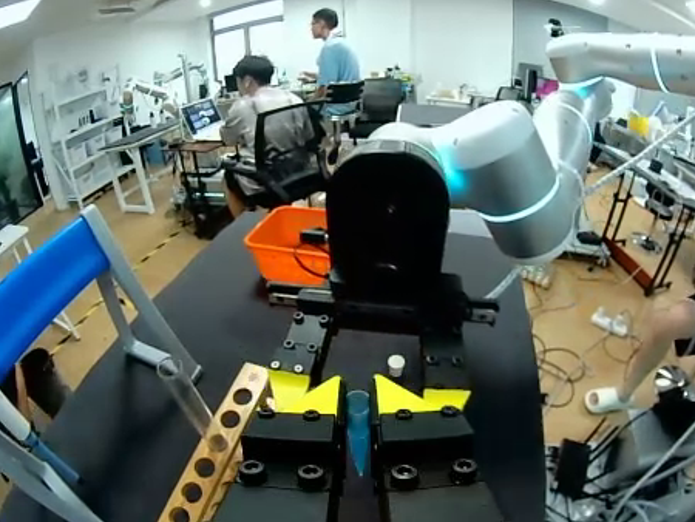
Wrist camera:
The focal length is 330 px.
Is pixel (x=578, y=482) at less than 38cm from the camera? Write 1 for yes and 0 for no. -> 0
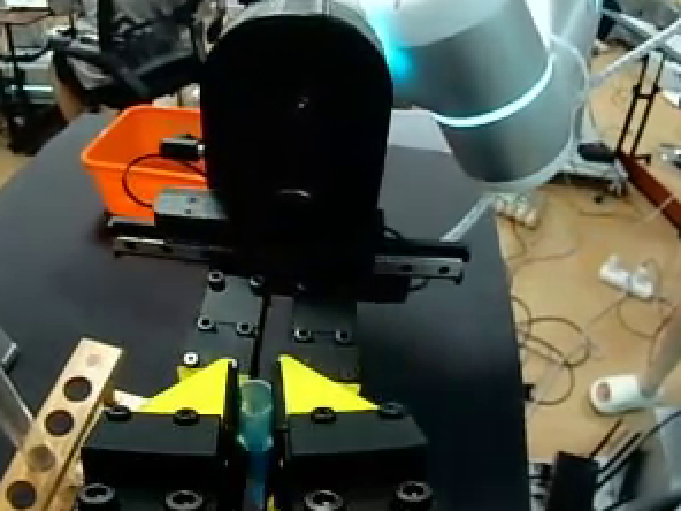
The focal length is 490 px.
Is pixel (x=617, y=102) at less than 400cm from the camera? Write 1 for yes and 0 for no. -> 1
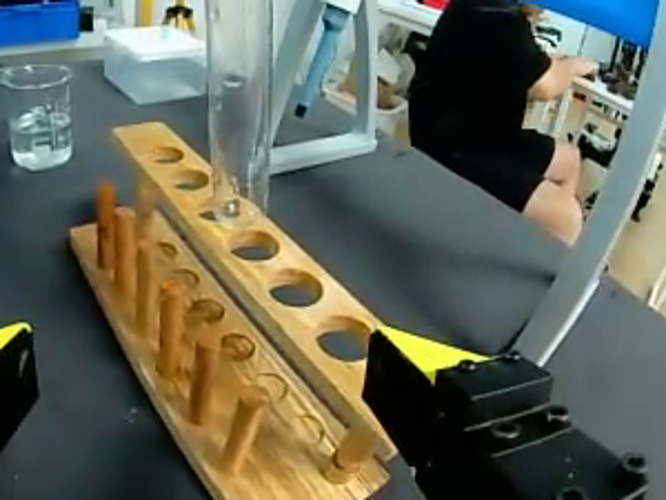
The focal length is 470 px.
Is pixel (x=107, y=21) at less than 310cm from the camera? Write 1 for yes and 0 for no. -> 1
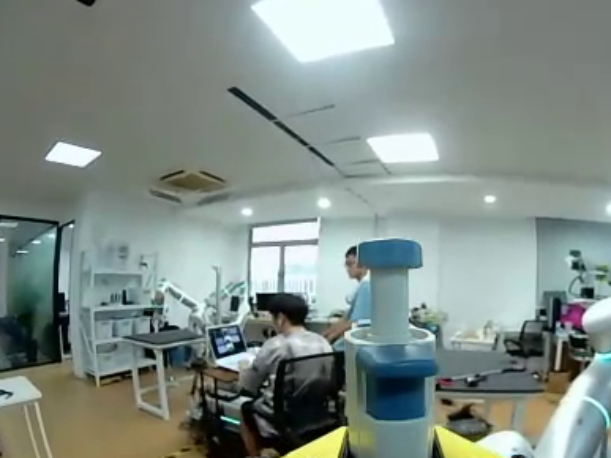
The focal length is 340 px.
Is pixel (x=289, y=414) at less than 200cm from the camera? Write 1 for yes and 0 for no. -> 1
